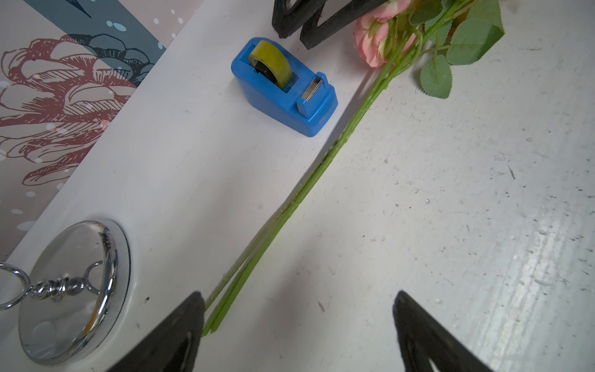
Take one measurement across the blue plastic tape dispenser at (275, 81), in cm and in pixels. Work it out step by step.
Physical span ≈ 12.1 cm
Edges: (237, 56), (329, 117)
Span in the image = √((329 - 237)² + (117 - 56)²) = 110 px
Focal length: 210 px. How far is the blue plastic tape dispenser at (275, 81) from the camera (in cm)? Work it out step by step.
Distance from the camera = focal length × physical span / span in the image = 210 × 12.1 / 110 = 23.1 cm
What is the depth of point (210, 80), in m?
0.310
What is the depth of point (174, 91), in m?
0.326
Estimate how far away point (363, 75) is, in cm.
23.9
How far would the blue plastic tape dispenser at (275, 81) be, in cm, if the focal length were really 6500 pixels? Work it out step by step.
Distance from the camera = focal length × physical span / span in the image = 6500 × 12.1 / 110 = 715.0 cm
